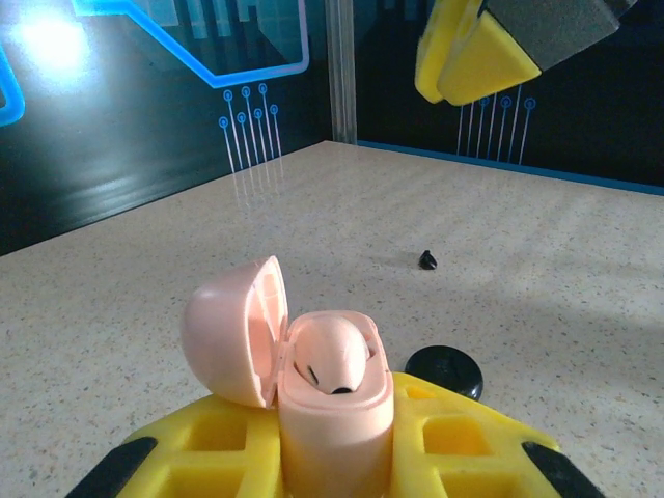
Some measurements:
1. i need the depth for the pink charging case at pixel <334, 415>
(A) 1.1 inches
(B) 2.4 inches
B
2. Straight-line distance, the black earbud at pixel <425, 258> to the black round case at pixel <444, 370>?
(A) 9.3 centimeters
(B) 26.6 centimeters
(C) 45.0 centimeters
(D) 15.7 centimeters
D
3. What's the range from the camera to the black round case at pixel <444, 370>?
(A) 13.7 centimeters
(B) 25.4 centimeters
B
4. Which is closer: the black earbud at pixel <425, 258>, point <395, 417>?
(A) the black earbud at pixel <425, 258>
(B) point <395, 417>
B
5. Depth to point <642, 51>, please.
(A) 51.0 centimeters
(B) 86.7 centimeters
A
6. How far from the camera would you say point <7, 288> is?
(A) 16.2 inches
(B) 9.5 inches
A
